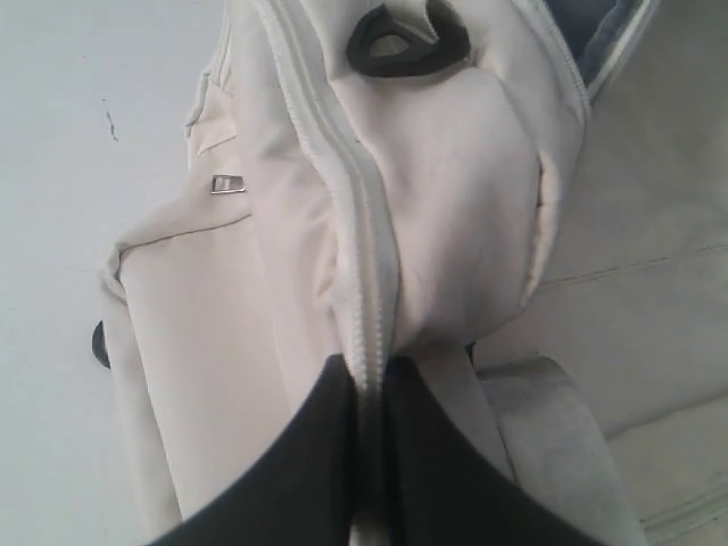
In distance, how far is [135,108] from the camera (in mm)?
370

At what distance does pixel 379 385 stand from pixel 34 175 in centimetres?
28.9

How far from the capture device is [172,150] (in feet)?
1.16

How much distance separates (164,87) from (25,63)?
0.09 meters

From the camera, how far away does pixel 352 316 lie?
4.19 inches

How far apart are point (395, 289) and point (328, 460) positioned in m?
0.04

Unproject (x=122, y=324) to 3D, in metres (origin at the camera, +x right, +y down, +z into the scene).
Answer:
(-0.112, 0.036, 0.262)

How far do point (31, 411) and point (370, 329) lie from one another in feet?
0.66

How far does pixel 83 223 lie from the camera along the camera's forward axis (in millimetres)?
302

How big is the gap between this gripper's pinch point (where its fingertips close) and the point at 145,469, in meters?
0.15

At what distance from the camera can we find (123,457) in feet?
0.77

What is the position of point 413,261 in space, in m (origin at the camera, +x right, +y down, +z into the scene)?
(0.011, 0.003, 0.121)

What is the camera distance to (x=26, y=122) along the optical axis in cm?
33.9

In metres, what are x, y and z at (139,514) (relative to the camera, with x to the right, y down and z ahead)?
(-0.088, 0.105, 0.222)

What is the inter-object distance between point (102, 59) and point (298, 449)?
393 mm

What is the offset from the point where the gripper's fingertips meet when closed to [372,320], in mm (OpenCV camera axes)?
(0, -18, -14)

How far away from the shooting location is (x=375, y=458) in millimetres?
99

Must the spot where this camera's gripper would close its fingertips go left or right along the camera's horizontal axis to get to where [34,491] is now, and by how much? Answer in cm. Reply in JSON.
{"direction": "left", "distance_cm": 13.0}

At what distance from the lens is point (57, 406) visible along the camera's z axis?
24.2cm

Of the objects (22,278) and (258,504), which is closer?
(258,504)

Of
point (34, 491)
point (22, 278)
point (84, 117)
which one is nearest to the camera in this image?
point (34, 491)

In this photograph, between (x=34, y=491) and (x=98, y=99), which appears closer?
(x=34, y=491)

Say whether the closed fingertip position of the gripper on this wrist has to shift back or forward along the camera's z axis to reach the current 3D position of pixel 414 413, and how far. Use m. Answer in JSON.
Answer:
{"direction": "back", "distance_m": 0.029}

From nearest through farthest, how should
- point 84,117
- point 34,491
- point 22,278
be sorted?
point 34,491 < point 22,278 < point 84,117

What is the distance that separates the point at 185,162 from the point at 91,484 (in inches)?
7.53

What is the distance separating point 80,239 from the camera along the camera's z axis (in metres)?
0.30
